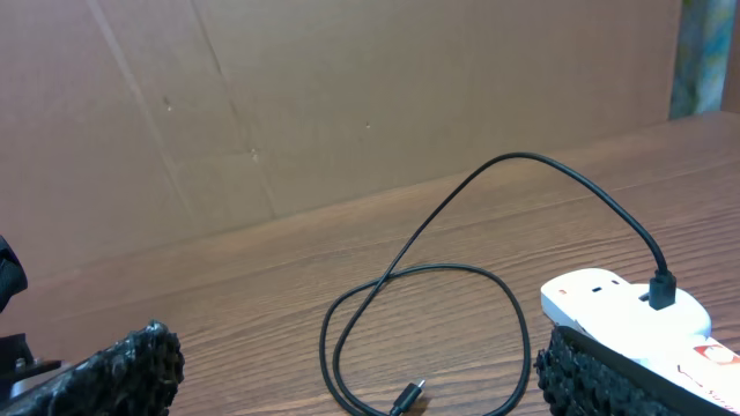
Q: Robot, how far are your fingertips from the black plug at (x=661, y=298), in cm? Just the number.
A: 23
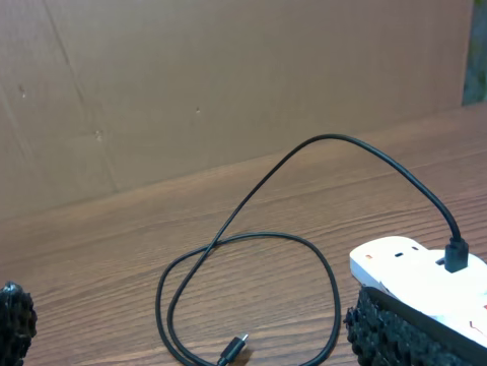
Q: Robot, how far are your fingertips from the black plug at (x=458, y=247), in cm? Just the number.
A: 22
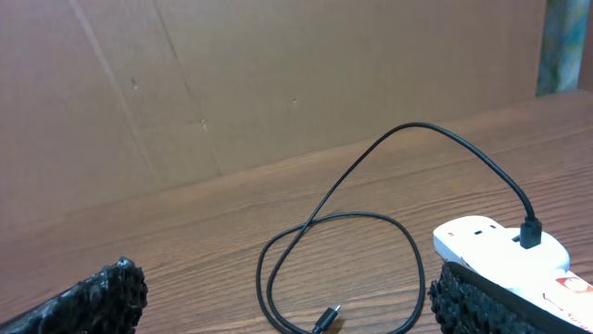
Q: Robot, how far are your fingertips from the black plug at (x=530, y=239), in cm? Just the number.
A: 23
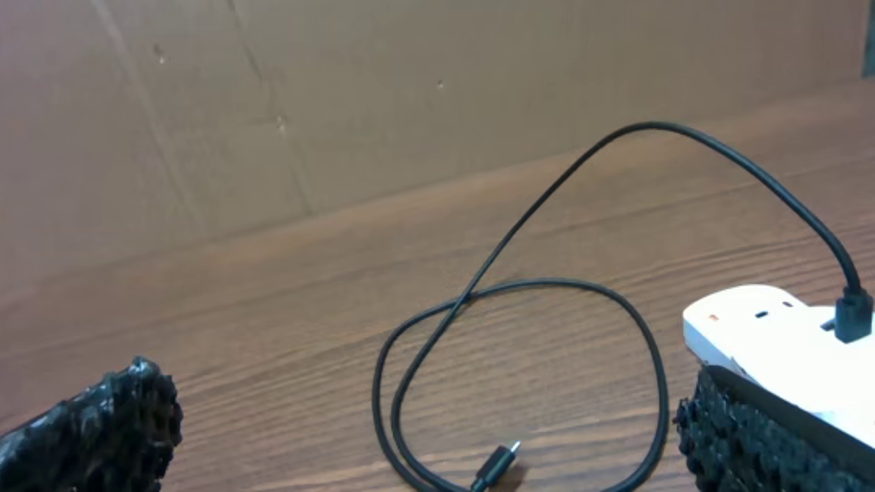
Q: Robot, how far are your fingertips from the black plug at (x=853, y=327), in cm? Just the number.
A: 23
